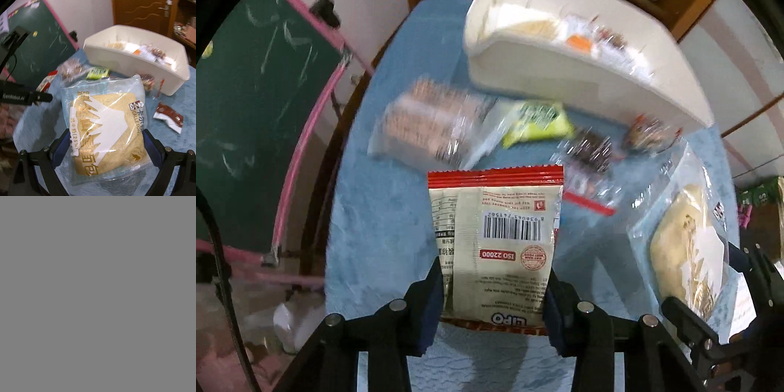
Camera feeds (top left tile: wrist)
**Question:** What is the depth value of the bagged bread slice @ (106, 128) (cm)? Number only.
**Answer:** 10.6

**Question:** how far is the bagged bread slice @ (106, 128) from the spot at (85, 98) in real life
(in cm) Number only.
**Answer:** 4.8

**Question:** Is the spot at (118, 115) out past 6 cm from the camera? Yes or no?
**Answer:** yes

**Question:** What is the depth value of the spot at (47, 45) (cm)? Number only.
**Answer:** 47.2

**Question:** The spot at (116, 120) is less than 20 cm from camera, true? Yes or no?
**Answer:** yes

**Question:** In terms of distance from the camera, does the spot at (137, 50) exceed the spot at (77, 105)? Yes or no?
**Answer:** yes

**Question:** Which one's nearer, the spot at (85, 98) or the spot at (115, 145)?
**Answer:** spot at (115, 145)

